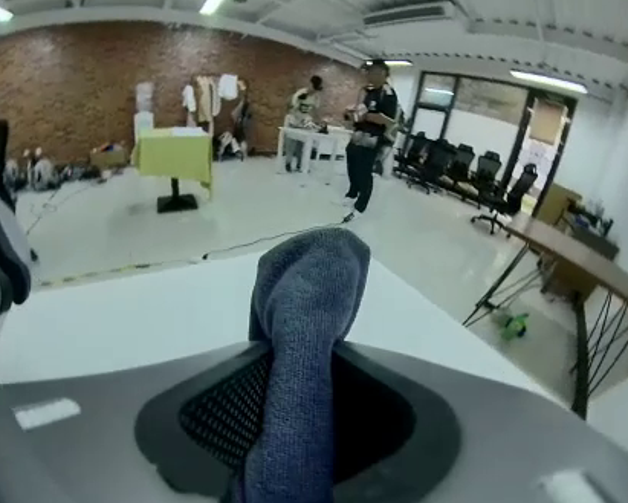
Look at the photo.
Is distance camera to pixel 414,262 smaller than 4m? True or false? true
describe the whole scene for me this is a wide view of a bright workspace with a brick wall, a pale shiny floor and strip lights on the ceiling. a dark blue fabric item is up close at the gripper, above a white surface. further back there are two people near a white table, a table with a yellow-green cover, some hanging clothes and a row of black office chairs.
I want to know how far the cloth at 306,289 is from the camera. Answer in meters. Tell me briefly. The camera is separated from the cloth at 306,289 by 0.10m.
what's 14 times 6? 14 times 6 is 84.
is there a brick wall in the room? yes, there's a brick wall along the back of the room.
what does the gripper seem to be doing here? it looks like it's handling a dark blue piece of fabric over a white table.
